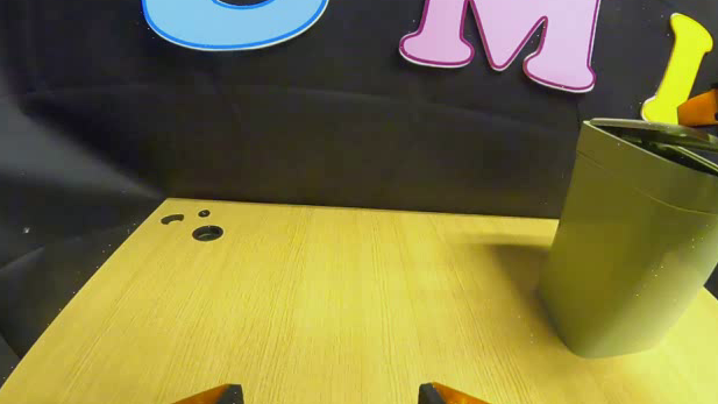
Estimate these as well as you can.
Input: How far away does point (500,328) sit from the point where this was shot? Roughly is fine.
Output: ~445 mm.
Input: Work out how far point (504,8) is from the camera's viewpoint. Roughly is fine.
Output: ~483 mm.
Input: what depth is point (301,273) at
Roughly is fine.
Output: ~528 mm.
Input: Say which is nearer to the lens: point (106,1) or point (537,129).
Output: Point (106,1).
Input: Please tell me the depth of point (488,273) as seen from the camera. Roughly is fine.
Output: ~571 mm.
